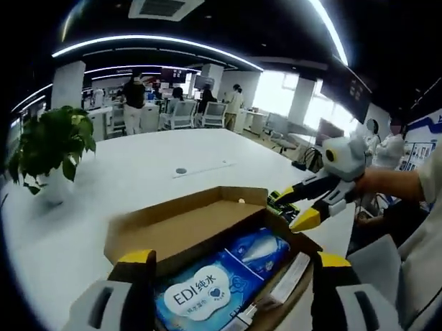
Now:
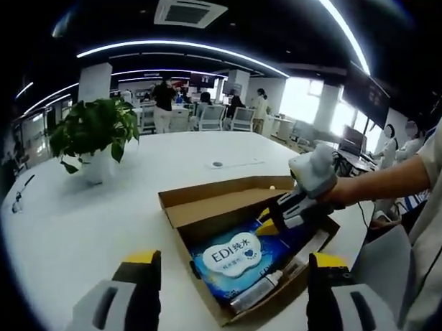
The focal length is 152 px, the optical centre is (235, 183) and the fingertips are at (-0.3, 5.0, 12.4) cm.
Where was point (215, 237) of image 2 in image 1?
[176, 274]
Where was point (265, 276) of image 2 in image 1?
[236, 316]
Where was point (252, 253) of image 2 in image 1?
[219, 293]
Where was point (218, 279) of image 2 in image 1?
[185, 323]
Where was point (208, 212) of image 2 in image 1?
[166, 243]
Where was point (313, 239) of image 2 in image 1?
[293, 266]
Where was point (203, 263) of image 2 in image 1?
[164, 306]
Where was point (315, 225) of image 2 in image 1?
[296, 247]
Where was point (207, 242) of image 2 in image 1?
[167, 280]
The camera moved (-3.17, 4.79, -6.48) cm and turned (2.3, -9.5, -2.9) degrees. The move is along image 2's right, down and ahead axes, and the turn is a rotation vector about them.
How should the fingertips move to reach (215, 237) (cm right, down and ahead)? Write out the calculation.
Same point in image 1: (176, 274)
Lens distortion: too large to triangulate
Depth ≈ 26.6 cm
Right of the camera ≈ -3.7 cm
Down from the camera ≈ 9.9 cm
From the fingertips = (right, down, depth) − fingertips = (-3.7, 9.9, 26.6) − (-0.3, 5.0, 12.4) = (-3.4, 4.9, 14.2) cm
Between the fingers? no
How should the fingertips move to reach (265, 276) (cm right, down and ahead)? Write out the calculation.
Same point in image 1: (236, 316)
Lens distortion: too large to triangulate
Depth ≈ 21.7 cm
Right of the camera ≈ 5.0 cm
Down from the camera ≈ 15.7 cm
From the fingertips = (right, down, depth) − fingertips = (5.0, 15.7, 21.7) − (-0.3, 5.0, 12.4) = (5.3, 10.7, 9.3) cm
Between the fingers? no
